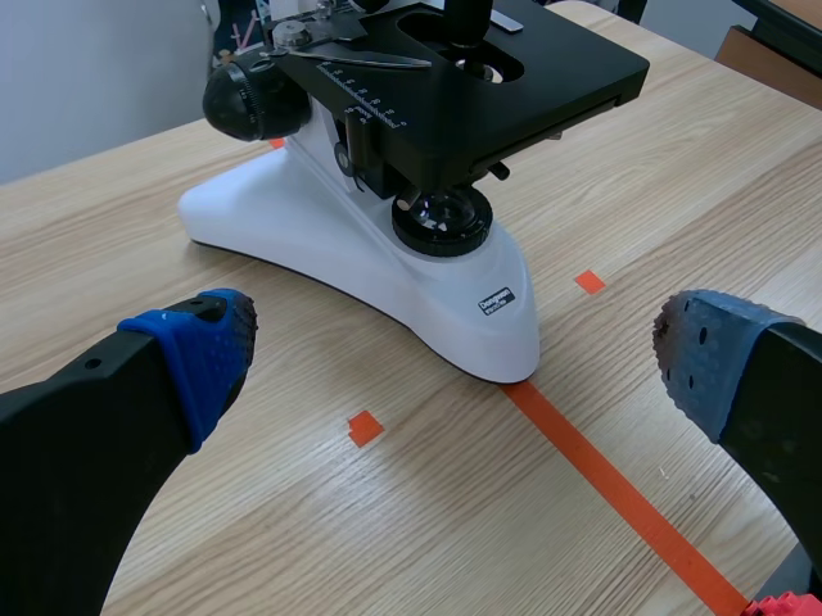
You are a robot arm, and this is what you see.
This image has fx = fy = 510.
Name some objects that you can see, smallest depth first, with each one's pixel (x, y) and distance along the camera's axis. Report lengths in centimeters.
- black and white microscope: [391, 113]; 21.4 cm
- orange tape: [686, 562]; 28.2 cm
- orange tape: [364, 427]; 32.6 cm
- orange tape: [588, 281]; 40.9 cm

